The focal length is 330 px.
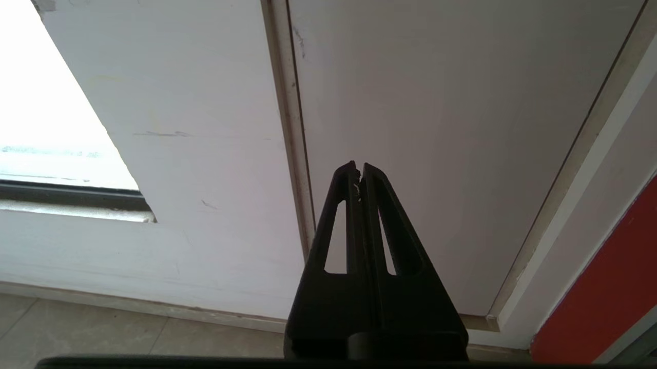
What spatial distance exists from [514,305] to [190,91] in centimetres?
92.8

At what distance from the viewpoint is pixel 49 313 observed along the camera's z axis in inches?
51.42

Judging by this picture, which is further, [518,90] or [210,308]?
[210,308]

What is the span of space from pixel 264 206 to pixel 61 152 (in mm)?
592

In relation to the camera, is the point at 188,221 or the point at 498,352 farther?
the point at 498,352

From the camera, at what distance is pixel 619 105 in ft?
1.714

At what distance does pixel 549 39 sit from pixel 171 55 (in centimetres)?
59.8

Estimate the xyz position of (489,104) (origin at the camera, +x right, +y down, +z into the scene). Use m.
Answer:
(0.271, -0.141, 0.565)

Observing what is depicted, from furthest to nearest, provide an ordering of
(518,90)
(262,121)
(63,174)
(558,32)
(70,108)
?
(63,174) > (70,108) > (262,121) > (518,90) > (558,32)

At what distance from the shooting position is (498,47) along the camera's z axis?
1.659ft

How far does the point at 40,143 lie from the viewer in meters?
0.885

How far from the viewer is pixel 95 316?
1.276 meters

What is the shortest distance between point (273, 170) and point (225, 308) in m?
0.691

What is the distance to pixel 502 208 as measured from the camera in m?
0.708

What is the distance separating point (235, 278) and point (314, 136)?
57.7cm

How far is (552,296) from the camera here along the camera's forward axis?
0.821 metres

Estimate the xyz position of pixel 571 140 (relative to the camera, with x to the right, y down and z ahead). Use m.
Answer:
(0.424, -0.083, 0.585)

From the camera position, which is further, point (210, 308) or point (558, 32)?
point (210, 308)

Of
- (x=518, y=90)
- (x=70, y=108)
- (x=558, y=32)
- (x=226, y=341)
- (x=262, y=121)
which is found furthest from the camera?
(x=226, y=341)

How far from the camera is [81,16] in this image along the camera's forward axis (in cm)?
55.6

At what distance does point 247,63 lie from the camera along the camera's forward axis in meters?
0.559

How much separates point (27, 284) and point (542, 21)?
5.998 feet

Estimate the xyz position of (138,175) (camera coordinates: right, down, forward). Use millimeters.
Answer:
(-450, -29, 785)
